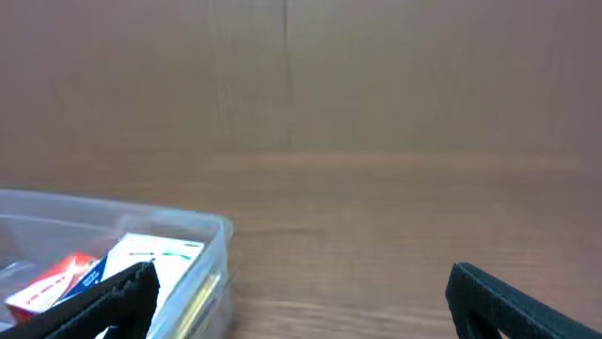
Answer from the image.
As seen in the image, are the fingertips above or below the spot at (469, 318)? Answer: The fingertips appear above the spot at (469, 318) in the image.
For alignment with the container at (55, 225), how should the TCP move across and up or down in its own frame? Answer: Go 10.8 inches to the left and 5.1 inches down.
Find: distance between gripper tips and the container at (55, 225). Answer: Estimated at 14.5 inches.
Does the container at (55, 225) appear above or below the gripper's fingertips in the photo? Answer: In the photo, the container at (55, 225) is above the gripper's fingertips.
